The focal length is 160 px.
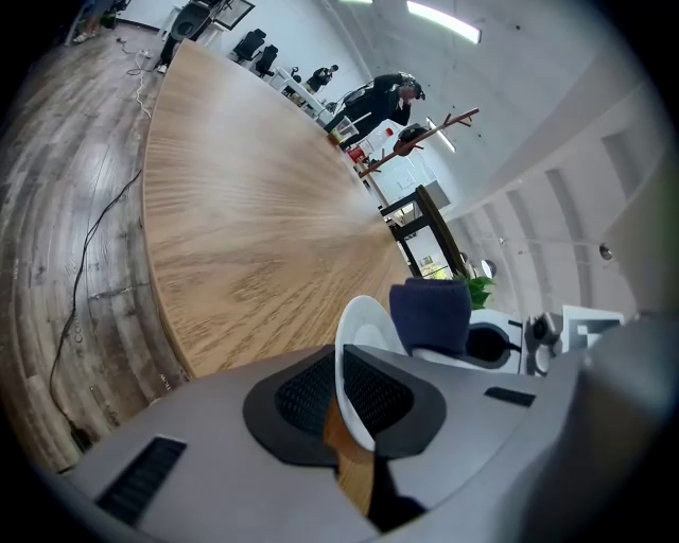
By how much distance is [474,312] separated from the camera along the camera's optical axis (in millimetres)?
143

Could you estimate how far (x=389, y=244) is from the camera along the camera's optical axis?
21.70 inches

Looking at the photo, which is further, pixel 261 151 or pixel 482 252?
pixel 482 252

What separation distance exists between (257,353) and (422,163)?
558.8 centimetres

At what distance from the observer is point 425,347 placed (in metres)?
0.13

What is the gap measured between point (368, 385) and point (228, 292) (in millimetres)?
92

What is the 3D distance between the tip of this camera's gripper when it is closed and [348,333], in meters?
0.03

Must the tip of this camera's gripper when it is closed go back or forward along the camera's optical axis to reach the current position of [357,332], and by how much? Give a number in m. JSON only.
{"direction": "forward", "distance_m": 0.038}

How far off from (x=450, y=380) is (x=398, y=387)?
0.02 meters

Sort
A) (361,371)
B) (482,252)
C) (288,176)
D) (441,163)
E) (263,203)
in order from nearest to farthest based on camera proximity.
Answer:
(361,371) < (263,203) < (288,176) < (441,163) < (482,252)

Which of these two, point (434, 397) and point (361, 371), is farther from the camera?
point (361, 371)

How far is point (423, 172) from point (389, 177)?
3.388ft

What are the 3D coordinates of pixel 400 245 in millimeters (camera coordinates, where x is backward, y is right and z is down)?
(-875, 352, -136)

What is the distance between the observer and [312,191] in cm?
21.7

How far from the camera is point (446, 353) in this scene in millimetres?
117

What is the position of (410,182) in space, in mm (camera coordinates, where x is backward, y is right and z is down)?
(-4242, 2138, -2595)

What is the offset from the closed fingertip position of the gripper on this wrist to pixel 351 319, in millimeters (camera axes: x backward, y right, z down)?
(-36, 4, -6)

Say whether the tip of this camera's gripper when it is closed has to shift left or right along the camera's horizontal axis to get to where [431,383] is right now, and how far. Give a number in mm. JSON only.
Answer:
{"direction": "right", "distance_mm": 31}

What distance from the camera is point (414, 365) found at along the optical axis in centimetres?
7.1

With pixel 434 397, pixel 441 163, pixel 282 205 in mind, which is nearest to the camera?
pixel 434 397

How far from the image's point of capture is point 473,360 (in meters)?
0.10

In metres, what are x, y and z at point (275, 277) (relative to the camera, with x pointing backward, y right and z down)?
(-0.108, -0.044, 0.006)

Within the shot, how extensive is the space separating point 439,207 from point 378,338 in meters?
5.29

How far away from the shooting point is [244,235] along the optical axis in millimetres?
99

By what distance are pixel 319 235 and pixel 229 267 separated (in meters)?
0.11

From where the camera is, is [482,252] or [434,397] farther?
[482,252]

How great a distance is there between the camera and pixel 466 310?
0.10m
